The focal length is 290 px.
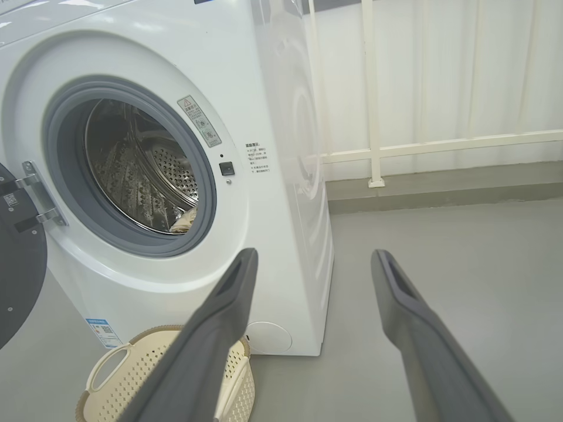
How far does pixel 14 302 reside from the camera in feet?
1.854

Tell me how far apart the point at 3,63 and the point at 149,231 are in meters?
0.379

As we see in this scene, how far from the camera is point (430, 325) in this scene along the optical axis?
0.227 feet

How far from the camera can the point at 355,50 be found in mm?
1245

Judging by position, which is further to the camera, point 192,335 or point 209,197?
point 209,197

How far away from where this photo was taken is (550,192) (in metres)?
1.070

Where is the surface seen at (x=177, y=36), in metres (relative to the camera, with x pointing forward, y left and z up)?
(0.414, 0.140, 0.235)

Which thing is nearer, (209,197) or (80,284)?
(209,197)

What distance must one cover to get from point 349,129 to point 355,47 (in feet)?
1.087

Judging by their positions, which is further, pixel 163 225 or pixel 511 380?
pixel 163 225

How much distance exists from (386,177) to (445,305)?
0.866 metres

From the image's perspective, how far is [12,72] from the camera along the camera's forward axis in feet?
1.645

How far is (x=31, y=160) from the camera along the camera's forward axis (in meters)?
0.589

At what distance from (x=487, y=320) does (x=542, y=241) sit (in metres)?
0.454

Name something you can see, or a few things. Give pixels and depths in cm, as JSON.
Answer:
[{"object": "raised grey kerb", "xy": [488, 190], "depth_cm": 113.5}]

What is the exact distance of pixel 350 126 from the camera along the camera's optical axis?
1370 millimetres

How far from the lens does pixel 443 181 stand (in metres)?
1.270

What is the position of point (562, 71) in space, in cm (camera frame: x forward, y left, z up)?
(105.5, -111.4, 56.0)
